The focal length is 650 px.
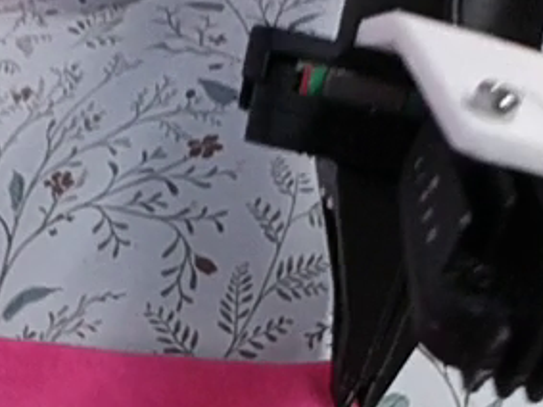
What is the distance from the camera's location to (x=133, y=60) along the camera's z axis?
395 mm

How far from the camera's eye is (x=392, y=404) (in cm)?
22.7

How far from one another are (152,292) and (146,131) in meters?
0.109

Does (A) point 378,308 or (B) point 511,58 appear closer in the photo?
(B) point 511,58

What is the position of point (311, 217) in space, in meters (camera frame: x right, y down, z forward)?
(0.018, 0.007, 0.296)

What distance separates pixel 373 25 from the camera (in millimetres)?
138

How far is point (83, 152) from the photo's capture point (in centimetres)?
33.0

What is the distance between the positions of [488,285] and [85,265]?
0.222 m

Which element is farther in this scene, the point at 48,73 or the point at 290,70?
the point at 48,73

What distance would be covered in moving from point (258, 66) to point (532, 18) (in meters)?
0.072

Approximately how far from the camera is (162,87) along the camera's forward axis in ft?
1.223

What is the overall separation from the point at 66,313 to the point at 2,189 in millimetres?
91

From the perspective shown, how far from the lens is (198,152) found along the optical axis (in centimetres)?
32.9

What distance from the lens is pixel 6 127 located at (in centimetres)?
34.8

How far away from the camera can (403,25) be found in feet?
0.392

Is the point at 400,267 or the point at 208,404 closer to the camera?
the point at 400,267

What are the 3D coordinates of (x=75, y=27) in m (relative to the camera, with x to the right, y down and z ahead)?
(-0.135, -0.122, 0.430)

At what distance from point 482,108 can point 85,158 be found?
26.8cm

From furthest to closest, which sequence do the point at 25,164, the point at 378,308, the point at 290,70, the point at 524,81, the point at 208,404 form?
the point at 25,164, the point at 208,404, the point at 378,308, the point at 290,70, the point at 524,81

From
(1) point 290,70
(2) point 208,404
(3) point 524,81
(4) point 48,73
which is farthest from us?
(4) point 48,73

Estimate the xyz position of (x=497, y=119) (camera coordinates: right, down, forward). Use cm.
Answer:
(3.2, -1.2, 9.0)

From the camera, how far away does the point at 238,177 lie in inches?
12.44
